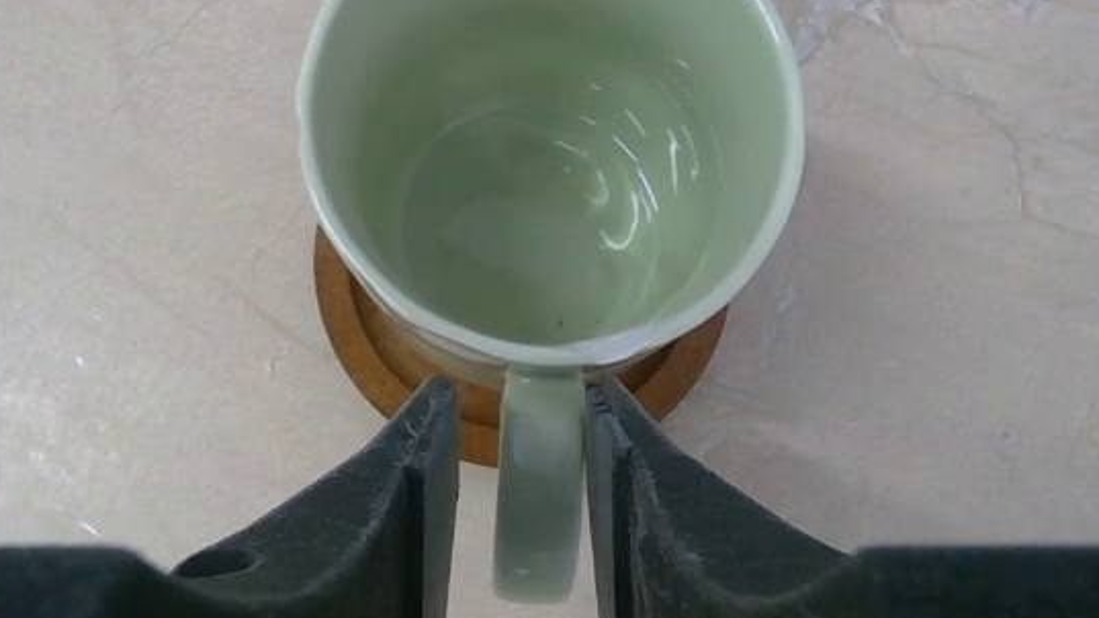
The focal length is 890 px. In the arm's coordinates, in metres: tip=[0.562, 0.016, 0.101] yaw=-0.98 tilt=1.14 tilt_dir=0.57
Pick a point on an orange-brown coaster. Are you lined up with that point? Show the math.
Orange-brown coaster: at (383, 369)
Going straight down, the gripper lands at: (520, 393)
Gap right in the picture ≈ -0.031 m
Gap up in the picture ≈ 0.017 m
Picture right, in the arm's axes = (cos(yaw), sin(yaw)) = (cos(-0.98), sin(-0.98)) = (0.557, -0.830)
Picture up, in the arm's axes = (-sin(yaw), cos(yaw)) = (0.830, 0.557)
Move = gap right × picture right + gap up × picture up = -0.031 × (0.557, -0.830) + 0.017 × (0.830, 0.557) = (-0.003, 0.035) m
Target = tip + move = (0.562, 0.016) + (-0.003, 0.035) = (0.559, 0.051) m
Distance to move = √((-0.003)² + 0.035²) = 0.035 m
Lined up (within 0.02 m)? 0.035 ≥ 0.02, so no
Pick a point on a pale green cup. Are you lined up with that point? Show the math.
Pale green cup: at (553, 93)
Going straight down, the gripper lands at: (520, 393)
Gap right in the picture ≈ 0.009 m
Gap up in the picture ≈ 0.073 m
Picture right, in the arm's axes = (cos(yaw), sin(yaw)) = (cos(-0.98), sin(-0.98)) = (0.557, -0.830)
Picture up, in the arm's axes = (-sin(yaw), cos(yaw)) = (0.830, 0.557)
Move = gap right × picture right + gap up × picture up = 0.009 × (0.557, -0.830) + 0.073 × (0.830, 0.557) = (0.066, 0.033) m
Target = tip + move = (0.562, 0.016) + (0.066, 0.033) = (0.628, 0.049) m
Distance to move = √(0.066² + 0.033²) = 0.074 m
Lined up (within 0.02 m)? 0.074 ≥ 0.02, so no
